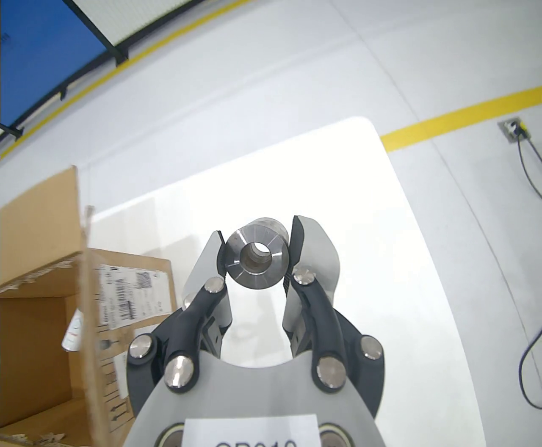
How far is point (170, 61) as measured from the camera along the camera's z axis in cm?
148.6

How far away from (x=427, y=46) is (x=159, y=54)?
1856 mm

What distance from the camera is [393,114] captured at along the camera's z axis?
0.986 meters

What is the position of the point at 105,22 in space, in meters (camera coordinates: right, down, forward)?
(-1.339, -1.661, 1.494)

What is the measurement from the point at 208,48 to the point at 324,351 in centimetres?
192.0

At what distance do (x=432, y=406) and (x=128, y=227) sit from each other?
598 millimetres

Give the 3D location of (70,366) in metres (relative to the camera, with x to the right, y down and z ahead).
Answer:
(-0.409, 0.300, 0.391)

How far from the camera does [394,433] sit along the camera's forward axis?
25.0 centimetres

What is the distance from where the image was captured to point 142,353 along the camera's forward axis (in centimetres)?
6.5

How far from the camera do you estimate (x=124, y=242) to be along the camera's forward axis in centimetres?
42.8

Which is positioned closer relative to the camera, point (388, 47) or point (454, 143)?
point (454, 143)

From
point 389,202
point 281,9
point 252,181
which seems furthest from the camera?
point 281,9

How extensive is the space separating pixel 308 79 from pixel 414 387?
1.377m

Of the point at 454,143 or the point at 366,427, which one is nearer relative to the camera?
the point at 366,427

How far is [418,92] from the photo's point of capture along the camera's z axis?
980mm

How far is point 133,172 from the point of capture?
1.300 meters

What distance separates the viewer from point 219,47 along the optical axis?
1.387m

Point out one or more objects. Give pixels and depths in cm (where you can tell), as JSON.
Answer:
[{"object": "cylinder", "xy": [256, 271], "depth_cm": 11.2}, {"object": "table", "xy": [359, 190], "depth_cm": 33.0}, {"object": "box", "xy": [37, 224]}]
